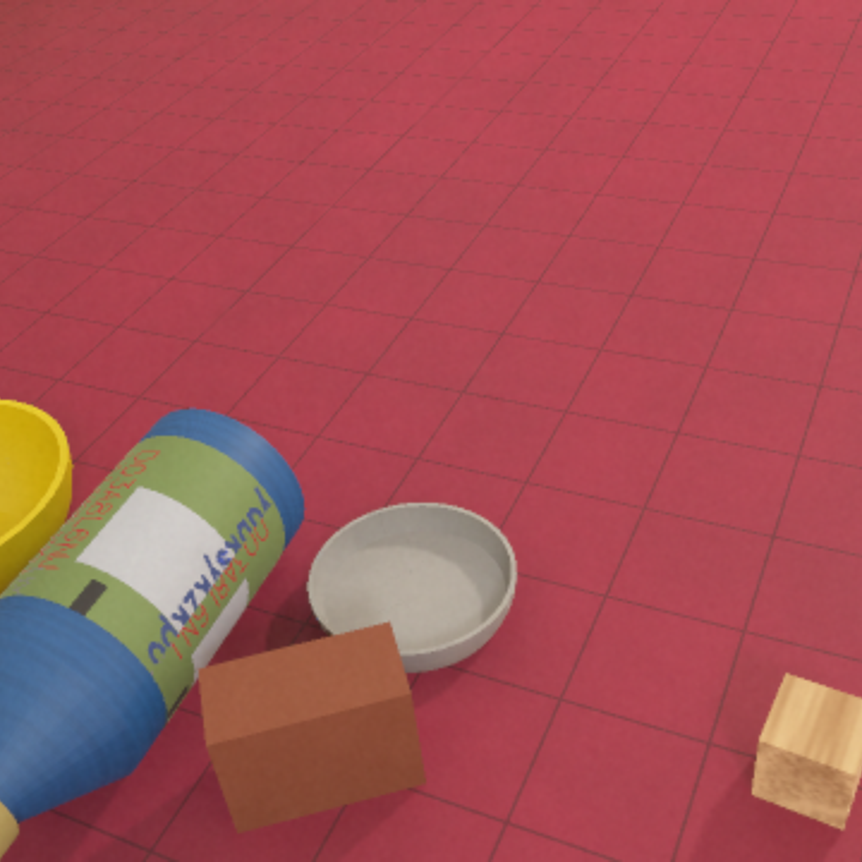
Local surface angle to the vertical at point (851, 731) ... 90°
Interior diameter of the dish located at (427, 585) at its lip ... 6.7 cm
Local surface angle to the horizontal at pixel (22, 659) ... 33°
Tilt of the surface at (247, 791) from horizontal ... 90°
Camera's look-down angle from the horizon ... 38°
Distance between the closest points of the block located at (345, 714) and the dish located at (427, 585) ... 1.1 cm
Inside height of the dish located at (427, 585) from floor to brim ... 1.0 cm
